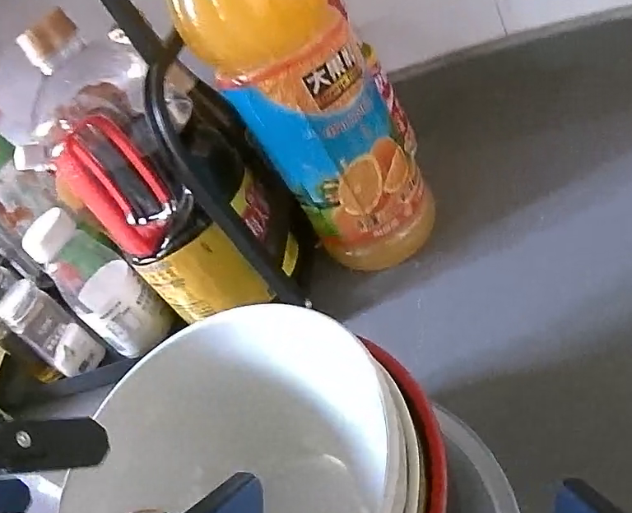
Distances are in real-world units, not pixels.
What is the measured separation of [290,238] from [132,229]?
0.096 metres

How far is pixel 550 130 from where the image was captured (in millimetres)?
381

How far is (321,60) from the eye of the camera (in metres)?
0.301

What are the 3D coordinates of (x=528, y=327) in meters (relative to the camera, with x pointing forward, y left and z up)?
(0.290, -0.105, -0.034)

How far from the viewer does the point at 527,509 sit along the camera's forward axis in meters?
0.228

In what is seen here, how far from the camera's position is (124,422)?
207 mm

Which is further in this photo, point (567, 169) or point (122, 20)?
point (567, 169)

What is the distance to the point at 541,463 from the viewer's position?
23.9 centimetres

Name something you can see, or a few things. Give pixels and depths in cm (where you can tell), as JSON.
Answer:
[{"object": "orange juice bottle", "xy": [299, 92], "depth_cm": 30.5}, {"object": "white bowl", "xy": [258, 437]}]

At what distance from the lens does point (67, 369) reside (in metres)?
0.469

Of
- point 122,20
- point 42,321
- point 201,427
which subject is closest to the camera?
point 201,427

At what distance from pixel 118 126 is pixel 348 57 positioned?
0.131m

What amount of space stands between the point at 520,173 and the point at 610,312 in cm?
12.6

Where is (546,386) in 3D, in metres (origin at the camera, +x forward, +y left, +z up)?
(0.263, -0.106, -0.059)

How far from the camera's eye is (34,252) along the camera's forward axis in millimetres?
404

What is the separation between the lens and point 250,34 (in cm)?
28.2

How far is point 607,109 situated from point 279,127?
0.721 ft

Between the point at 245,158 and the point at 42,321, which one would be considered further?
the point at 42,321
